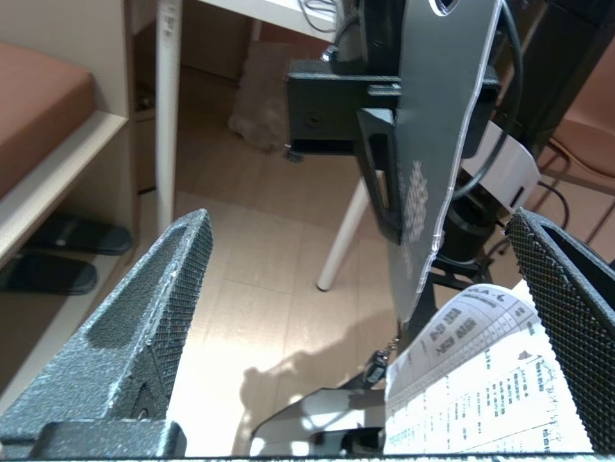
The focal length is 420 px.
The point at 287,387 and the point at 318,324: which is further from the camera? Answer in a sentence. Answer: The point at 318,324 is more distant.
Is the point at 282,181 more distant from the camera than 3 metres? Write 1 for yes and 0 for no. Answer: 0
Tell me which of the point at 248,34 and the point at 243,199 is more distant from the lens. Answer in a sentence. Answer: The point at 248,34 lies farther out.
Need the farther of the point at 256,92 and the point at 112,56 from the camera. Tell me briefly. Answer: the point at 256,92
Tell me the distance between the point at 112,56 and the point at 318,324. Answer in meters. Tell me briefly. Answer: Somewhere around 0.79 metres.
